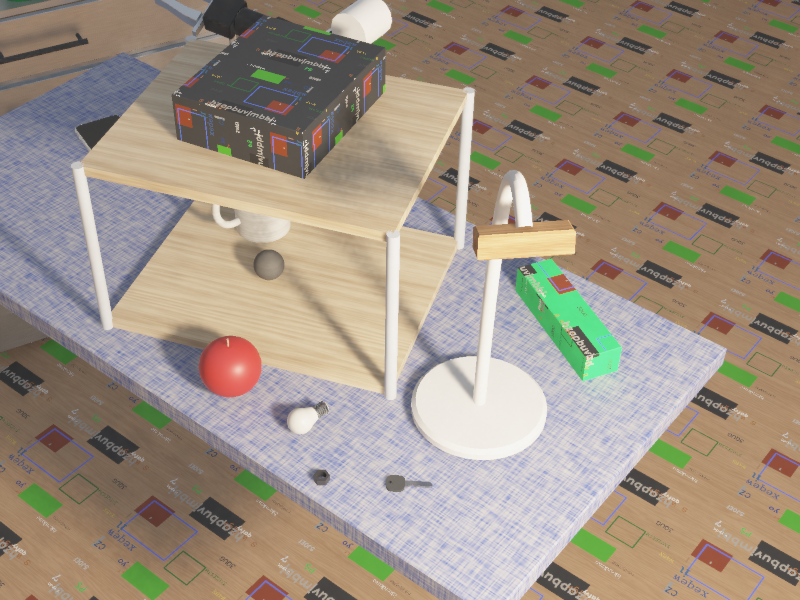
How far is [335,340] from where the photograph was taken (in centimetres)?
151.9

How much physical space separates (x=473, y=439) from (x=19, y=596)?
112.6 centimetres

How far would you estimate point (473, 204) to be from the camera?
3019 mm

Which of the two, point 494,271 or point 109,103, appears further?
point 109,103

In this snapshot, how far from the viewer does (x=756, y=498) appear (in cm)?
235.0

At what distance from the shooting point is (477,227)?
1.125 m

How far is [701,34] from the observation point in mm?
3656

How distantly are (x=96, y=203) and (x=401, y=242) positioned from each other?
0.438 m

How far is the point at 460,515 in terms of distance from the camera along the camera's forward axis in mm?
1337

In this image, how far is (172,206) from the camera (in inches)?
68.26

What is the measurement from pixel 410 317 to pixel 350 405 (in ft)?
0.518

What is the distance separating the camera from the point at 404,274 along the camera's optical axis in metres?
1.614

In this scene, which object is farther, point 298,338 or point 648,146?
point 648,146

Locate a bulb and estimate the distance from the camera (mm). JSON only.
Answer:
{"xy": [306, 417], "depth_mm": 1404}

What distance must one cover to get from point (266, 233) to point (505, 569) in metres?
0.592

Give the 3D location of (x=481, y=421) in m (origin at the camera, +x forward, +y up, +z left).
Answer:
(1.416, -0.139, -0.093)

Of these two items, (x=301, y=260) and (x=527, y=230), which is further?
(x=301, y=260)

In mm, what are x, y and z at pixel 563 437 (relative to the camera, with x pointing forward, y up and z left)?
(1424, -158, -188)
